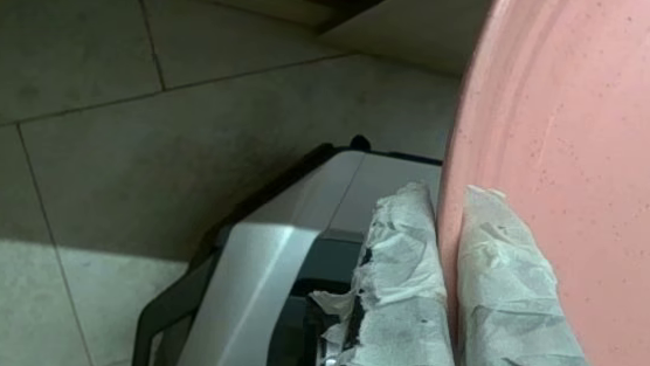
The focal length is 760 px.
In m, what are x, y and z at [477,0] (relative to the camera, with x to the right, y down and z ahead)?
(0.138, -0.161, 0.690)

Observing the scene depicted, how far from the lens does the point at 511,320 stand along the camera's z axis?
0.322 ft

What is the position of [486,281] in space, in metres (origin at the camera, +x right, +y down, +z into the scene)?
(0.023, 0.014, 0.105)

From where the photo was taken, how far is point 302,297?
2.748ft

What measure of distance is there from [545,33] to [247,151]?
2.979ft

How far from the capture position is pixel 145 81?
3.274 ft

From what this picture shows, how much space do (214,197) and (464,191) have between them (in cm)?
91.6

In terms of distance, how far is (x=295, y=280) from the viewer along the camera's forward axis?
80.5cm

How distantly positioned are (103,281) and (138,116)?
21.6cm

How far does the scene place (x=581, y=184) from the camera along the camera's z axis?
149 mm

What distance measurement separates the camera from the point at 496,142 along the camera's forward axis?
13.7 cm

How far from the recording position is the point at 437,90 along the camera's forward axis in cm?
110.5

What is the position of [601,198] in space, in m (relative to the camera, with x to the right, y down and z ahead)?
(0.056, 0.003, 0.150)

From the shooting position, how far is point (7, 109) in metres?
0.955

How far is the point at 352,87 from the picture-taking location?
1072 mm
